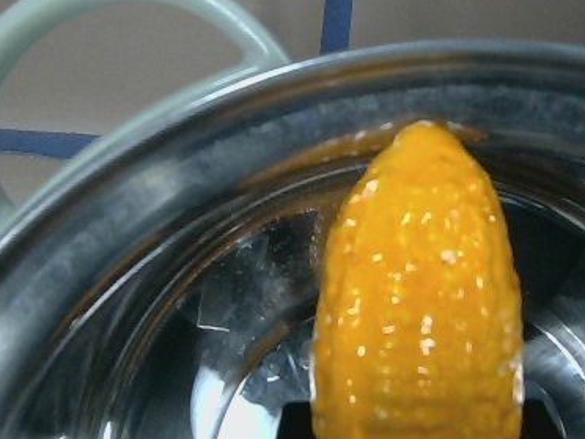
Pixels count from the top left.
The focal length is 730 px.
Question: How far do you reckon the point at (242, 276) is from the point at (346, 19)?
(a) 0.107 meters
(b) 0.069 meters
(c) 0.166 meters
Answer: a

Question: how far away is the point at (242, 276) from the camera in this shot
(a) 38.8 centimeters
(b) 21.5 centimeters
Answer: b

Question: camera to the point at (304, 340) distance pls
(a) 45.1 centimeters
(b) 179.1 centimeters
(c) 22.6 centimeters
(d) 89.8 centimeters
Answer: c

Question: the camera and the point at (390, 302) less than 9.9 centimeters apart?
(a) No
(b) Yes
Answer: a

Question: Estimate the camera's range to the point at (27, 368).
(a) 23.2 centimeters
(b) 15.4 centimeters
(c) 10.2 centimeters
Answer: b

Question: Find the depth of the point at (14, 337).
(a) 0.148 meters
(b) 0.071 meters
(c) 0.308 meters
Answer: a

